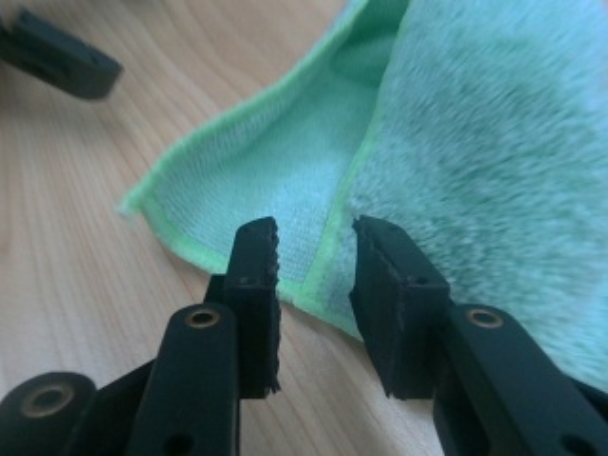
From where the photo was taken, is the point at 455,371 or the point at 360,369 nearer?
the point at 455,371

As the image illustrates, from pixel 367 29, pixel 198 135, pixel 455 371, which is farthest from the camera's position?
pixel 367 29

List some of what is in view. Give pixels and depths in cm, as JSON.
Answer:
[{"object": "cloth", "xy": [487, 162], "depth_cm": 11.7}]

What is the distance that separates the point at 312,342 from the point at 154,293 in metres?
0.060

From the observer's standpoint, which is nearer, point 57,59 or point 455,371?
point 455,371

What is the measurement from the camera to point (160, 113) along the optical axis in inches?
7.48

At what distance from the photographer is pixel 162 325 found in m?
0.140

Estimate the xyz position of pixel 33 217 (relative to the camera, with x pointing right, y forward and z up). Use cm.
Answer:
(-11.4, 16.6, 0.4)

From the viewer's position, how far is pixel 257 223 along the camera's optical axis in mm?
101

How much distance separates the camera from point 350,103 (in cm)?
18.0

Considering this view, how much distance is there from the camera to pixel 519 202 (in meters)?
0.116

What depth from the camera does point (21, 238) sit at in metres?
0.162

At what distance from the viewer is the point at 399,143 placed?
0.446 ft

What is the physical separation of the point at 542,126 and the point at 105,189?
16.1 cm

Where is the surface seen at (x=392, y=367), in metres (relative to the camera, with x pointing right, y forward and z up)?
(0.017, 0.079, -0.026)

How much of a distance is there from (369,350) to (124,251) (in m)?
0.106

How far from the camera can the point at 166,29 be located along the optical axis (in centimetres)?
22.1

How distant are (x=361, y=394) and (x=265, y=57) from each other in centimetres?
15.9
